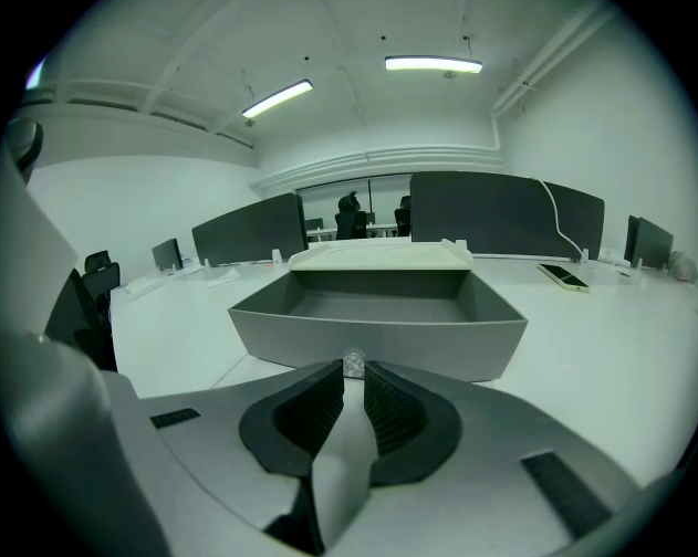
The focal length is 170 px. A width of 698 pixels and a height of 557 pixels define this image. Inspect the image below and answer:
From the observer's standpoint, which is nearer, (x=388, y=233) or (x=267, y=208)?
(x=267, y=208)

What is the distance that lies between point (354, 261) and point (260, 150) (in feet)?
15.619

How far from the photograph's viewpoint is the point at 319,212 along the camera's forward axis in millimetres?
3891

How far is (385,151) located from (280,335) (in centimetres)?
328.7

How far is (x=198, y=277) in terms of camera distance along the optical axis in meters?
0.594

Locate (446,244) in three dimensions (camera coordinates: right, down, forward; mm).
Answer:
(163, -57, 252)

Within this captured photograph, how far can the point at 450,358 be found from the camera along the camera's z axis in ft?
0.357

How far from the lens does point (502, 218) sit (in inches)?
14.05

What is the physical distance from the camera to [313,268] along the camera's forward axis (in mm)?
220

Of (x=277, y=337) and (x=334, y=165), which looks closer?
(x=277, y=337)

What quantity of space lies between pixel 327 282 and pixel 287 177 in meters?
3.869

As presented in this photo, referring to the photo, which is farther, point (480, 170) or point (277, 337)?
point (480, 170)

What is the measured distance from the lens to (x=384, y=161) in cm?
274.0

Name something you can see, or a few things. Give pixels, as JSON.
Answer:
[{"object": "small clear knob", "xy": [352, 361]}, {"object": "empty drawer", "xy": [378, 325]}]

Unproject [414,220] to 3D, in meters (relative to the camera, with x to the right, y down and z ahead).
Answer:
(0.187, -0.168, 0.445)

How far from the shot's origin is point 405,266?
0.182 m

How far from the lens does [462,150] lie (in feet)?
6.865

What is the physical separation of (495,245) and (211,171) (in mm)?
4026
